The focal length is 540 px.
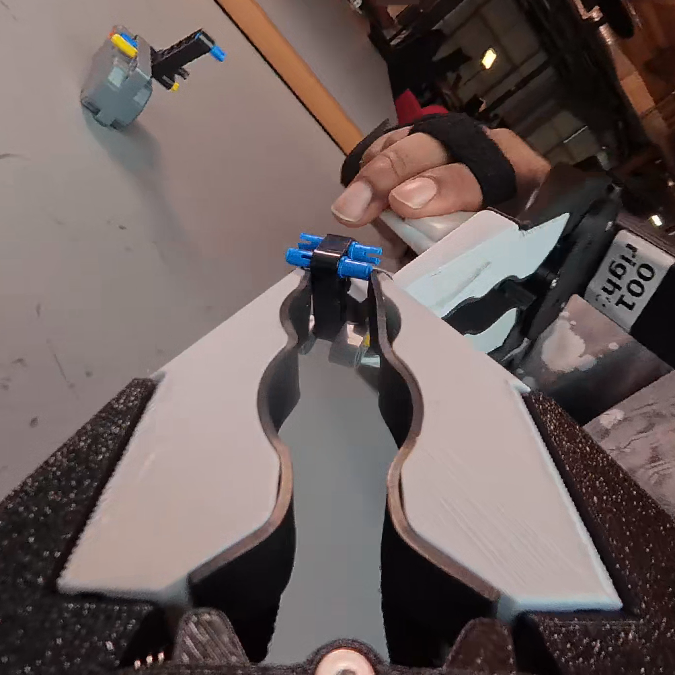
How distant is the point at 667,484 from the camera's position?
0.292 metres

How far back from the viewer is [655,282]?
0.238 m

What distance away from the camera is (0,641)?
0.193ft

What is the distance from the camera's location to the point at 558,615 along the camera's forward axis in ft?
0.203

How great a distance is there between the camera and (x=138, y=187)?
0.287 meters

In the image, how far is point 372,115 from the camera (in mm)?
829

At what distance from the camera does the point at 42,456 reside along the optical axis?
0.167 metres
